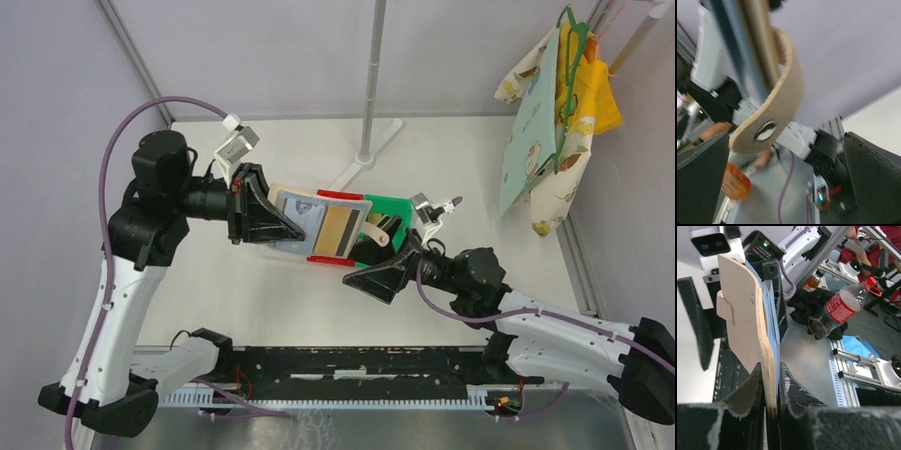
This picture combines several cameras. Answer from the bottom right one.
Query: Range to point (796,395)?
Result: Looks like 84 mm.
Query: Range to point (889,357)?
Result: Looks like 3063 mm.
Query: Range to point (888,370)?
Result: Looks like 991 mm.
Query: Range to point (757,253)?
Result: Looks like 321 mm.
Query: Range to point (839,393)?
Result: Looks like 810 mm.
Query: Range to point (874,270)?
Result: Looks like 1267 mm.
